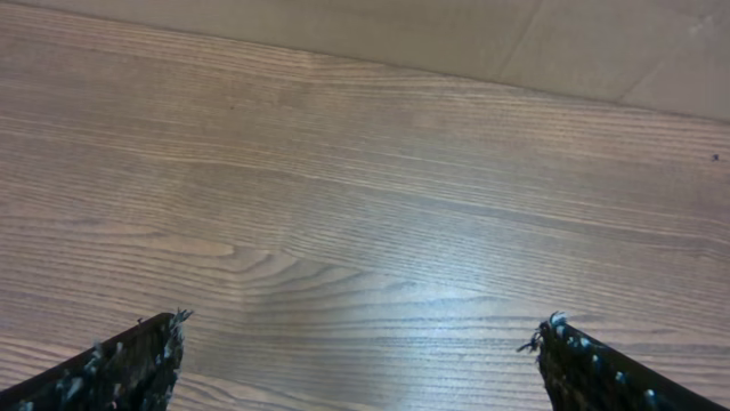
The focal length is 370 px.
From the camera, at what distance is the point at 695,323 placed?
364 millimetres

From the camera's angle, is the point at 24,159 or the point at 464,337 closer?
the point at 464,337

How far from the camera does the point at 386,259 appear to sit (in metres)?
0.378

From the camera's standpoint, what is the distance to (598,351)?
7.5 centimetres

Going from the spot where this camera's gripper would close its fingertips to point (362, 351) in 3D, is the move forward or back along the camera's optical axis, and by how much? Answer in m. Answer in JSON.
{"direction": "forward", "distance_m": 0.254}

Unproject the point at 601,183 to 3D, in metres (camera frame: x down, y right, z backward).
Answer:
(-0.026, 0.263, -0.411)

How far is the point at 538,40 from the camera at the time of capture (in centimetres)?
38.4

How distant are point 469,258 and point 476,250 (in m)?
0.011

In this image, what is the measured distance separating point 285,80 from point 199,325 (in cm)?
28.9

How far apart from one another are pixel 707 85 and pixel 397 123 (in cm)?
33.5

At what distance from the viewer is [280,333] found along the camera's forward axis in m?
0.352

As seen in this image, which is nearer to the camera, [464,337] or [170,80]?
[464,337]

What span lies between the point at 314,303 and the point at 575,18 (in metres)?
0.374

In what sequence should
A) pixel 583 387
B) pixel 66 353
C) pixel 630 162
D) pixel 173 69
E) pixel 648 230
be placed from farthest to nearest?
pixel 173 69, pixel 630 162, pixel 648 230, pixel 66 353, pixel 583 387

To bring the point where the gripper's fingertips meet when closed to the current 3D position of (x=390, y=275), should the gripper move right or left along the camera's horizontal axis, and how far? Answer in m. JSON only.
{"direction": "right", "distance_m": 0.025}

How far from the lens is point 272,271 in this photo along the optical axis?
0.371 meters

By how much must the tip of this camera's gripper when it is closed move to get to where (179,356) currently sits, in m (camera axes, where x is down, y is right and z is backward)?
(0.006, -0.048, -0.001)

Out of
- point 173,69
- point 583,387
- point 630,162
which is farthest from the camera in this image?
point 173,69

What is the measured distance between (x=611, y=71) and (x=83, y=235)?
59.0 cm

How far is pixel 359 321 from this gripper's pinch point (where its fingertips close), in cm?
27.4

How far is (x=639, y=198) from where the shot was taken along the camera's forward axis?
16.00 inches

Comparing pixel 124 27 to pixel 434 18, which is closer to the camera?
pixel 434 18

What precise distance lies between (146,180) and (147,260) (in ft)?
0.292

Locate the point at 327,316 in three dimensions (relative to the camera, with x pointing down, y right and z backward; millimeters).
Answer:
(107, -37, -359)

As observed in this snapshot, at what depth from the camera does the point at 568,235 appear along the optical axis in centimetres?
39.1

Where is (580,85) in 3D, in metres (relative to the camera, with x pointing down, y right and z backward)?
(-0.141, 0.250, -0.429)

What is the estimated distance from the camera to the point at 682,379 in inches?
13.65
